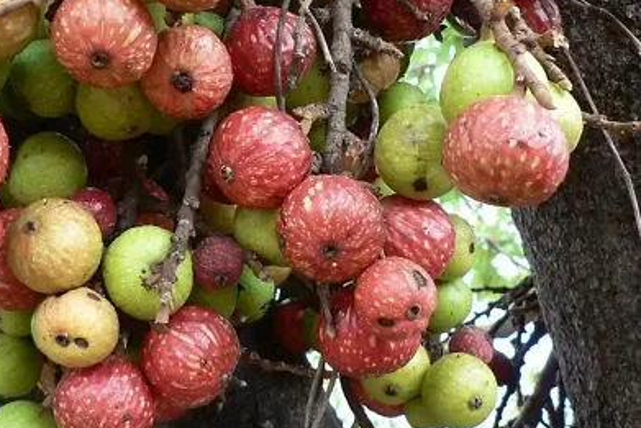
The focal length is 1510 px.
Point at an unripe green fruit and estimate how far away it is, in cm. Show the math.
Position in the image: (138, 269)
Edge pixels: (135, 227), (151, 318)
Apparent span = sqrt((151 - 135)^2 + (318 - 227)^2) = 92 px
Physical span: about 3.2 cm
Depth = focal length * physical span / apparent span = 1510 * 3.2 / 92 = 52.5 cm
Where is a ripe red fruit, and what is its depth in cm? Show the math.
Position in the image: (505, 151)
Edge pixels: (445, 140), (568, 164)
Apparent span = sqrt((568 - 445)^2 + (164 - 140)^2) = 125 px
Physical span: about 3.9 cm
Depth = focal length * physical span / apparent span = 1510 * 3.9 / 125 = 47.1 cm
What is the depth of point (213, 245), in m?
0.53
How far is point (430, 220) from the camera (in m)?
0.52
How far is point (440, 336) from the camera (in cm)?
59.1
